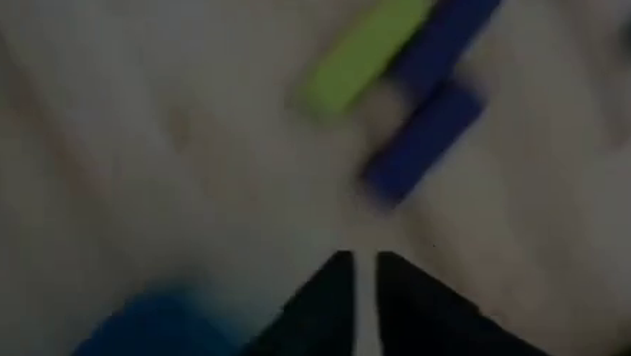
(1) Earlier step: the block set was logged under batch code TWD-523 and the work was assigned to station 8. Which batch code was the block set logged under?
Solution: Batch code TWD-523
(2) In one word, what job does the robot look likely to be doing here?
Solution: Sorting
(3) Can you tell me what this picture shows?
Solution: A dim, blurry view of a pale wood-like surface with a yellow-green block, dark blue-purple blocks, a rounded blue object at the lower left, and dark gripper fingers at the bottom.
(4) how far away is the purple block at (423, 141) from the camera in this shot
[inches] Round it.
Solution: 9
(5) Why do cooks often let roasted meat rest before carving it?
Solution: Resting helps the meat keep more of its juices when it is cut.
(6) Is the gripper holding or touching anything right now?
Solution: The gripper doesn't appear to be holding anything.
